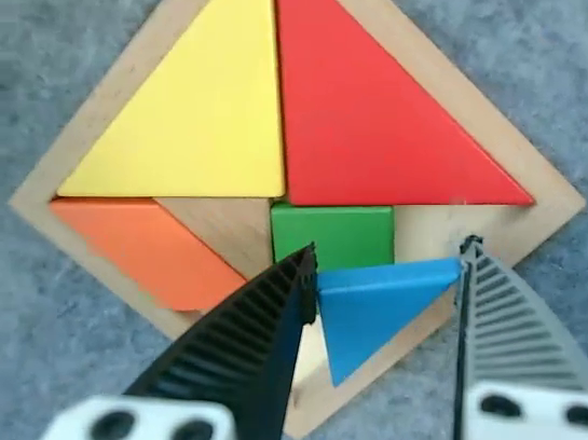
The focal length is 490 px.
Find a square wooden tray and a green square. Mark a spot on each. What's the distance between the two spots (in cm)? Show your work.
Square wooden tray: at (484, 128), depth ≈ 13.1 cm
Green square: at (331, 236), depth ≈ 14.2 cm
Gap in the image plane ≈ 5.1 cm
Depth gap = 14.2 - 13.1 = 1.1 cm
Straight-line distance = √(gap in the image plane² + depth gap²) = √(5.1² + 1.1²) = 5.2 cm
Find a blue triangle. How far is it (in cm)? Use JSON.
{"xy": [372, 301], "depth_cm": 12.3}
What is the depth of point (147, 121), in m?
0.137
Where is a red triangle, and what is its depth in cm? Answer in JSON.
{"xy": [366, 112], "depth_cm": 13.2}
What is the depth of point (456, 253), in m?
0.149
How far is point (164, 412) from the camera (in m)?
0.073
